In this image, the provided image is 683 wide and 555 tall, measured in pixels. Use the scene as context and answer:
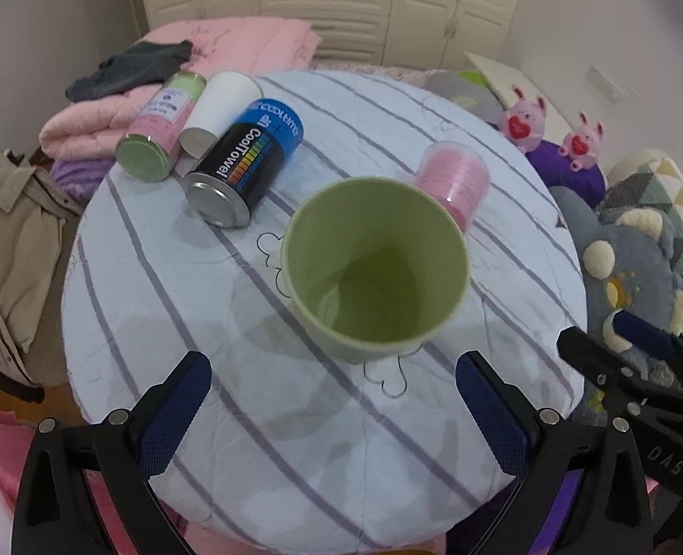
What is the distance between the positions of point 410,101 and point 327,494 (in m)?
0.438

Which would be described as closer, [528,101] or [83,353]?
[83,353]

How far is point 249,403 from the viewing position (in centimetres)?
17.3

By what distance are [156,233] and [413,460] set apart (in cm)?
27.1

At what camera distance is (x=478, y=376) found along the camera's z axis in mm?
92

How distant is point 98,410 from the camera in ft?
0.494

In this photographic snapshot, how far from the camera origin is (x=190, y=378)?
90 mm

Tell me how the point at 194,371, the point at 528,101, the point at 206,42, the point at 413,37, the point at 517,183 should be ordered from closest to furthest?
the point at 194,371 → the point at 517,183 → the point at 528,101 → the point at 206,42 → the point at 413,37

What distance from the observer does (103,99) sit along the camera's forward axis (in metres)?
0.574

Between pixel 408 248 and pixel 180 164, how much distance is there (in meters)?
0.255

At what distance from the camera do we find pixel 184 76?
0.827 ft

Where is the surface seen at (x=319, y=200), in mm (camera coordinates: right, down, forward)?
(-10, -34, 127)

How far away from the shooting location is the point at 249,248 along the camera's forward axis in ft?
0.745

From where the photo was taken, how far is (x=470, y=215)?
211 millimetres

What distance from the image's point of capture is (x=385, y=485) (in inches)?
6.09

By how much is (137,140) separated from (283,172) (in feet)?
0.488

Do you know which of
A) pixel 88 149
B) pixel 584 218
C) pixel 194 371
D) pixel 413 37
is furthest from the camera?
pixel 413 37

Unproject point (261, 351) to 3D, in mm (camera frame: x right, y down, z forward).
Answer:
(-53, 50, 190)

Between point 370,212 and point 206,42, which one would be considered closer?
point 370,212

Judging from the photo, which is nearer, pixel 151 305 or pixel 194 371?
pixel 194 371

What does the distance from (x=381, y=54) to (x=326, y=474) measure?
2071mm

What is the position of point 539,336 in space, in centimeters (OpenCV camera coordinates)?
(16.9, 5.1, 20.9)

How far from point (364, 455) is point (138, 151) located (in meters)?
0.315
